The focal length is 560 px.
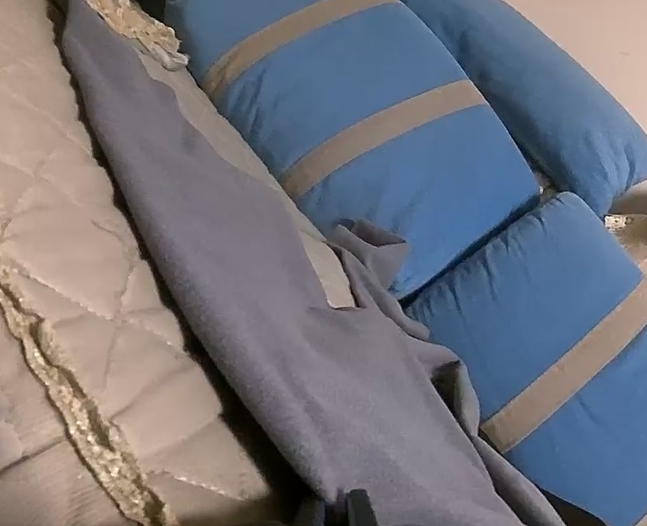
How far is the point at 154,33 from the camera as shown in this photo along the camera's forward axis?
688 mm

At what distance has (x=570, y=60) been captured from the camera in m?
0.89

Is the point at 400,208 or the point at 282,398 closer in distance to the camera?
the point at 282,398

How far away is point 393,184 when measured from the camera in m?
0.69

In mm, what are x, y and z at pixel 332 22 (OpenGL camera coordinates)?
(10, 355, -760)

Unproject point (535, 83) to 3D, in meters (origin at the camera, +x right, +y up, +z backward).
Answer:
(0.335, 0.304, -0.827)

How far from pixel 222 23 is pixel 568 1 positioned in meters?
0.79

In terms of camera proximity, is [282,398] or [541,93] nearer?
[282,398]

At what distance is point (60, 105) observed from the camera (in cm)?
22.5

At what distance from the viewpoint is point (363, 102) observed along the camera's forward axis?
72.4 cm

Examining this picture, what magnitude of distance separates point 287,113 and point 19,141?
56.7cm

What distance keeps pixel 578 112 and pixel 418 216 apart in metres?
0.37

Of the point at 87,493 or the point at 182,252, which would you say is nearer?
the point at 87,493

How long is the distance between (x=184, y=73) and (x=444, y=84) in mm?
364

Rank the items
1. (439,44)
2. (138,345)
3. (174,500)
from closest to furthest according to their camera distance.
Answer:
(174,500)
(138,345)
(439,44)

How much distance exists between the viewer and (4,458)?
104 mm

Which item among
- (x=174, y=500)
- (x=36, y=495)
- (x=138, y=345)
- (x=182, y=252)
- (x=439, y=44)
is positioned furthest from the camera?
(x=439, y=44)

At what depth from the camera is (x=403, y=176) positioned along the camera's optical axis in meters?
0.69

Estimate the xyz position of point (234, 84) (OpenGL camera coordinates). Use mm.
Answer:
(-123, 253, -746)

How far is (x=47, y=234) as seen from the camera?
0.16 metres

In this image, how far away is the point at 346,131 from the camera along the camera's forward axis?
28.04 inches

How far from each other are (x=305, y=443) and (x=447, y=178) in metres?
0.60

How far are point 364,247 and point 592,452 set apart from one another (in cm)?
35.4
